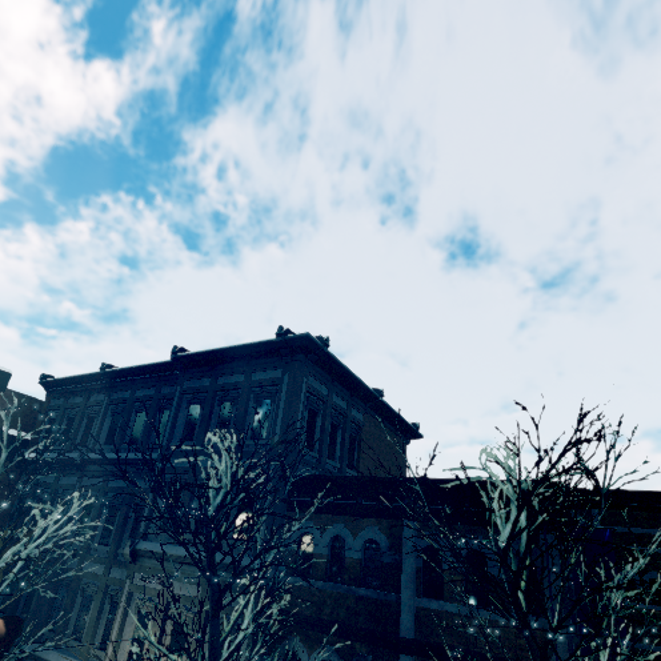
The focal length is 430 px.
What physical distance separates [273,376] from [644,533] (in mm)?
20448

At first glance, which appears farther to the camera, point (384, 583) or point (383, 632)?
point (384, 583)

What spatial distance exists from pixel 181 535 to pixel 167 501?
2.10ft

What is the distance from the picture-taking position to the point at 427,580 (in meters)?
9.73

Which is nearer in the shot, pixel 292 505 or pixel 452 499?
pixel 452 499

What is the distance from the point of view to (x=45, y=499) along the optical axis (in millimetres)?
17661

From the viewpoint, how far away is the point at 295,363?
14.1 m

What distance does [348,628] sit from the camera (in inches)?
379

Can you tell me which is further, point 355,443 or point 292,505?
point 355,443

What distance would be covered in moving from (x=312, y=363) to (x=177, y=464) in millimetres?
5932

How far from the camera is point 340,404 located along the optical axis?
1618cm

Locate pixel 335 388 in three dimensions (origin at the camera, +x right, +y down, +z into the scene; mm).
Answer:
(134, 2305, 15859)

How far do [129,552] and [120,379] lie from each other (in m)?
7.93

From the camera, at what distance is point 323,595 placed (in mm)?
10464

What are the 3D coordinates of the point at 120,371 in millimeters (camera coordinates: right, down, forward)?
(-9202, 1917, 18186)

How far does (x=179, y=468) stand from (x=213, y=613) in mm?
7841

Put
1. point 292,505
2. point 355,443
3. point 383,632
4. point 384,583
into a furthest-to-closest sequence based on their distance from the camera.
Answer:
point 355,443, point 292,505, point 384,583, point 383,632

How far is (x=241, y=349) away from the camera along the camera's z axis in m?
14.8

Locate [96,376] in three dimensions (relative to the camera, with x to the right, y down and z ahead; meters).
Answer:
(-10.76, 2.25, 19.03)

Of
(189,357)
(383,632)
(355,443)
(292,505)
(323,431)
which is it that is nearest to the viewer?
(383,632)

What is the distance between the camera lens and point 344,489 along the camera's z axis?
455 inches

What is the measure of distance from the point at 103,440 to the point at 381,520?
43.1 feet

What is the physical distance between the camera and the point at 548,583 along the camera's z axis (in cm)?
769
